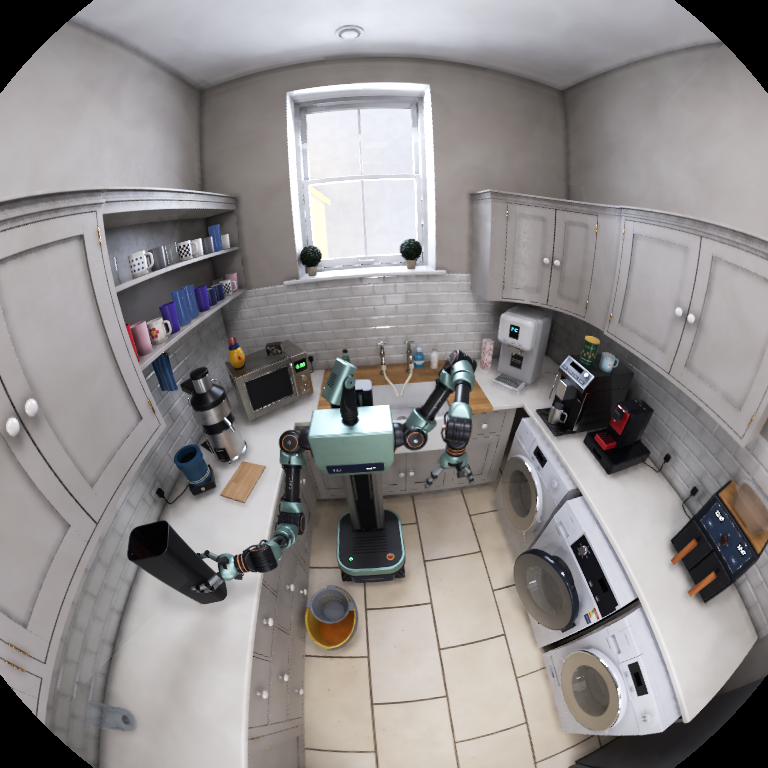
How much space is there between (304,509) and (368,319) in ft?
4.491

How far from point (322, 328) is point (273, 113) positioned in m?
1.604

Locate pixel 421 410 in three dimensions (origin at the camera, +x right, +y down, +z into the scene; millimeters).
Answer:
(141, 100, 1083)

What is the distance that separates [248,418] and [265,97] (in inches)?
84.13

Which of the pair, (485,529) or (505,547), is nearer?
(505,547)

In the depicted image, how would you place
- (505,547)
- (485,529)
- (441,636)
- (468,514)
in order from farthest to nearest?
(468,514), (485,529), (505,547), (441,636)

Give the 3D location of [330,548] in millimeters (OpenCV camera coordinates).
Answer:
(-382, 1174, 1819)

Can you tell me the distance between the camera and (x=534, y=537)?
1413 millimetres

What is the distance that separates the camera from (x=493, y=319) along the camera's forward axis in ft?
6.786

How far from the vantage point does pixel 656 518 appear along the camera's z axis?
827mm

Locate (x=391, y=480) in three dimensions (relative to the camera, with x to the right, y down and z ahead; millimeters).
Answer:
(54, 695, 2012)

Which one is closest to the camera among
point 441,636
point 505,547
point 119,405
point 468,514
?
point 119,405

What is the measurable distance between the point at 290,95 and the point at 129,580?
9.205 feet

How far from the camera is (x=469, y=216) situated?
167.2 centimetres

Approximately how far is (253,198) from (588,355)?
2.224 metres

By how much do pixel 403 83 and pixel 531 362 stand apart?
208.2 cm

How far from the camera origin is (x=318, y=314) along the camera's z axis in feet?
6.430

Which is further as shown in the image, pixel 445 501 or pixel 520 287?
pixel 445 501

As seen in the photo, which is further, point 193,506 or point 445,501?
point 445,501

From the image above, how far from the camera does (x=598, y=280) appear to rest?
1215 mm

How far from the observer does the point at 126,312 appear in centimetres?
89.4

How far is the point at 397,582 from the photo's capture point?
158.5cm

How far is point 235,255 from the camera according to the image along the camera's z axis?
5.438 ft
